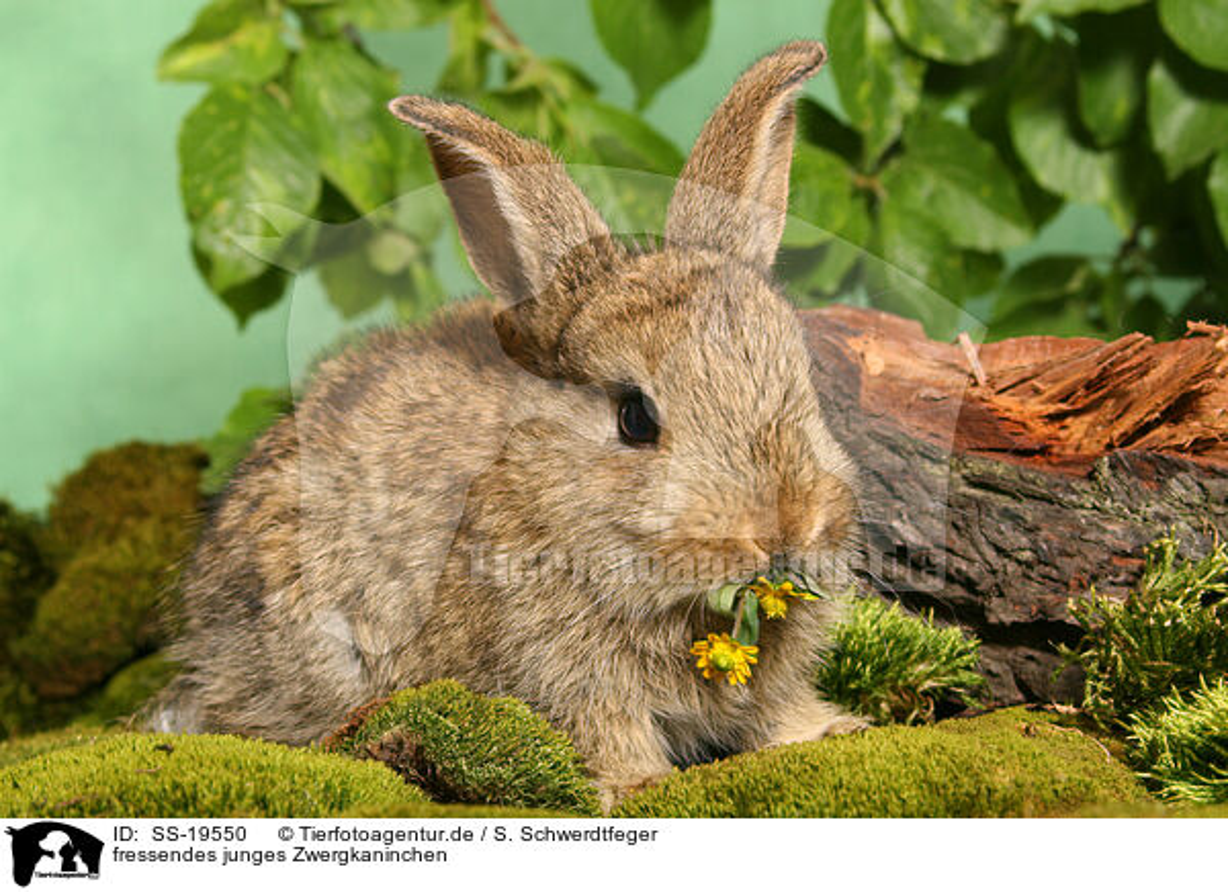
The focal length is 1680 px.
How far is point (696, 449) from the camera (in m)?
0.41
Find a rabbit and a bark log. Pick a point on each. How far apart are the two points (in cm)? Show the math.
Rabbit: pixel (549, 471), depth ≈ 42.7 cm
Bark log: pixel (1024, 471), depth ≈ 44.7 cm
Gap across the image ≈ 12.6 cm
Depth gap = 44.7 − 42.7 = 2.0 cm
Straight-line distance = √(gap across the image² + depth gap²) = √(12.6² + 2.0²) = 12.8 cm
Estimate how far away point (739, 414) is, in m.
0.41
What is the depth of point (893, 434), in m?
0.46
